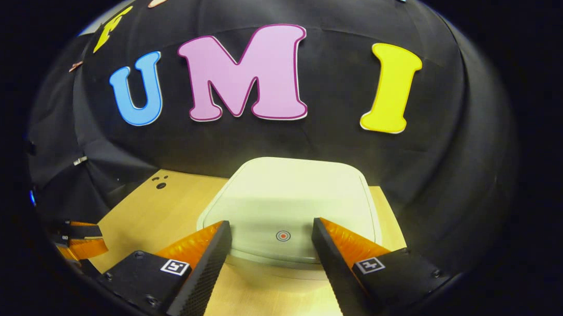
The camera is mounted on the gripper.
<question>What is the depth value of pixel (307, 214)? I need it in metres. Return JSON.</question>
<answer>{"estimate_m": 0.173}</answer>
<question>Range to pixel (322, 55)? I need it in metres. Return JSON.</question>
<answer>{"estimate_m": 0.318}</answer>
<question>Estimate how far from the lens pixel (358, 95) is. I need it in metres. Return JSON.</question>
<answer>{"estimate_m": 0.375}</answer>
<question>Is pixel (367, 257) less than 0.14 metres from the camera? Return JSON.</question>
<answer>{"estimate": true}</answer>
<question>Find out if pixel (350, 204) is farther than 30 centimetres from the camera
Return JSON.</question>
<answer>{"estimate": false}</answer>
